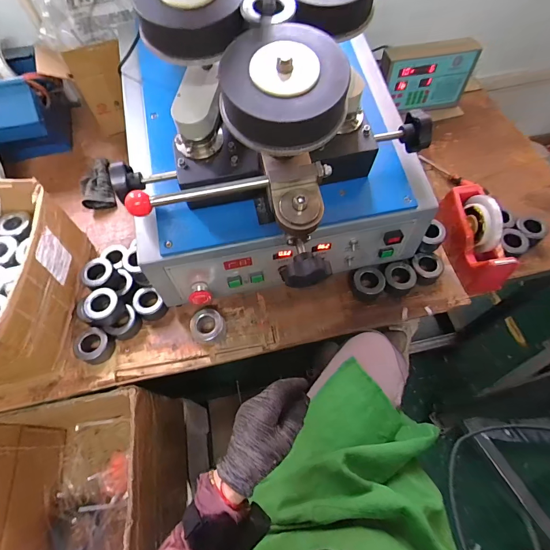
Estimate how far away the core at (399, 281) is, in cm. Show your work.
Endpoints: (400, 261), (400, 296)
Real span ≈ 7.1 cm
Span in the image = 296 − 261 = 35 px
Focal length ≈ 340 px
Distance = focal length × real span ÷ span in the image = 340 × 7.1 ÷ 35 = 69.0 cm
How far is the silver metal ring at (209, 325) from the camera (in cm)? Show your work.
Endpoints: (189, 325), (225, 325)
Real span ≈ 7.0 cm
Span in the image = 225 − 189 = 36 px
Distance = focal length × real span ÷ span in the image = 340 × 7.0 ÷ 36 = 66.1 cm
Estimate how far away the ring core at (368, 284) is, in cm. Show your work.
Endpoints: (350, 283), (385, 283)
Real span ≈ 7.0 cm
Span in the image = 385 − 350 = 35 px
Distance = focal length × real span ÷ span in the image = 340 × 7.0 ÷ 35 = 68.0 cm
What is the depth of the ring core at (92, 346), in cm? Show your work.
Endpoints: (80, 335), (109, 358)
Real span ≈ 6.9 cm
Span in the image = √((109 − 80)² + (358 − 335)²) = 37 px
Distance = focal length × real span ÷ span in the image = 340 × 6.9 ÷ 37 = 63.4 cm
